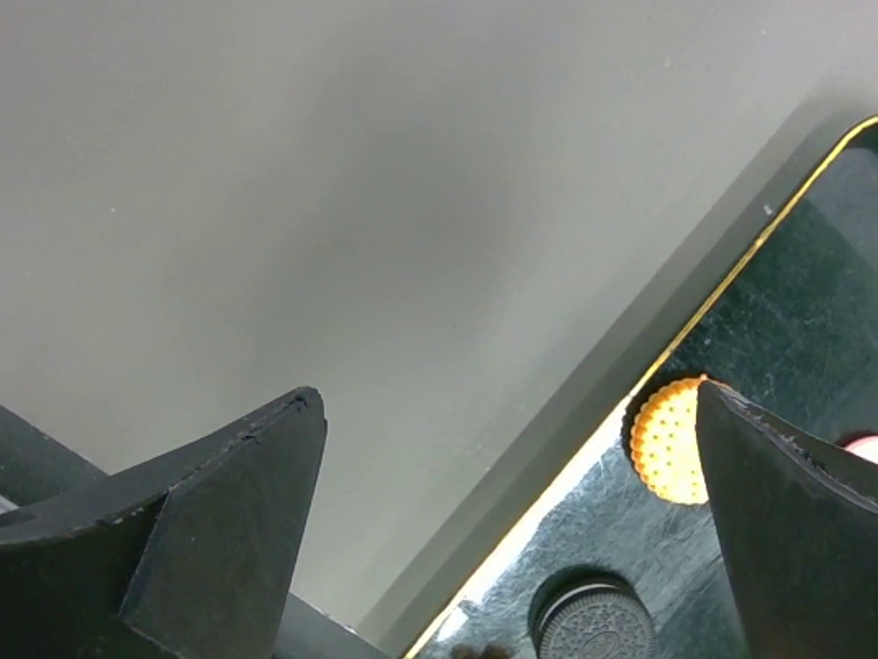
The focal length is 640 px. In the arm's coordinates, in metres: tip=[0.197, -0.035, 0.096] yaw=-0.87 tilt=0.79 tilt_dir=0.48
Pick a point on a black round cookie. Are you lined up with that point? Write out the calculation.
Black round cookie: pixel (595, 630)
Spot straight below the gripper: (459, 347)
Error right in the picture ≈ 0.048 m
Error up in the picture ≈ -0.106 m
Picture right, in the arm's axes = (cos(yaw), sin(yaw)) = (cos(-0.87), sin(-0.87)) = (0.645, -0.764)
Picture up, in the arm's axes = (-sin(yaw), cos(yaw)) = (0.764, 0.645)
Move = error right × picture right + error up × picture up = 0.048 × (0.645, -0.764) + (-0.106) × (0.764, 0.645) = (-0.050, -0.105) m
Goal = tip + move = (0.197, -0.035) + (-0.050, -0.105) = (0.147, -0.140) m
Distance to move = √((-0.050)² + (-0.105)²) = 0.116 m
Lined up (within 0.02 m)? 0.116 ≥ 0.02, so no
